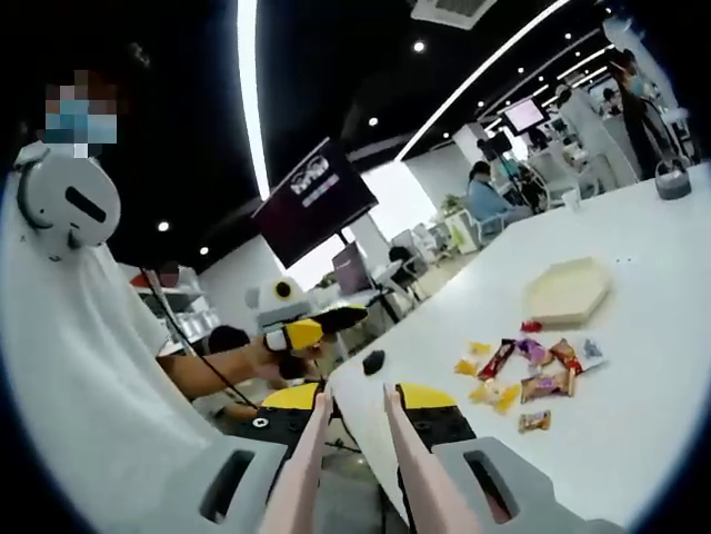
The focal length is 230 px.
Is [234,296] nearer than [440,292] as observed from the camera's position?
No

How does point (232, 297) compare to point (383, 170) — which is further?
point (383, 170)

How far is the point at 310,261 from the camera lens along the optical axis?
15.519 ft

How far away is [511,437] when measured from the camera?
19.9cm

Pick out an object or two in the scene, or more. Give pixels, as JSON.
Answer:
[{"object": "container", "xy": [567, 292]}]

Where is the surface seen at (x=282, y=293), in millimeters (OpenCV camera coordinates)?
(-105, 24, 310)

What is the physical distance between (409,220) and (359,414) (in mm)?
5307

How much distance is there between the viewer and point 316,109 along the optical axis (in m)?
2.587

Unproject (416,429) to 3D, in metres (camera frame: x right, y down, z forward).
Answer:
(0.019, 0.052, 0.065)

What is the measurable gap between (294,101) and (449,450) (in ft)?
10.479

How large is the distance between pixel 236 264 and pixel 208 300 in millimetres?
1379

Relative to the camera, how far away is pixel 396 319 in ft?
3.863

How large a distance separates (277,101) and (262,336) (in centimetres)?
287.1

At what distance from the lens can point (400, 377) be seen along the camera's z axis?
1.667ft

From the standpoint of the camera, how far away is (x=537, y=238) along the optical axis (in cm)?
68.8

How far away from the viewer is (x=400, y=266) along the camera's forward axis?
2.427 meters

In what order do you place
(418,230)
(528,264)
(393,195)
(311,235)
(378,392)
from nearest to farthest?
(378,392), (528,264), (311,235), (418,230), (393,195)

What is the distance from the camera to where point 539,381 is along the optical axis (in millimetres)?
231
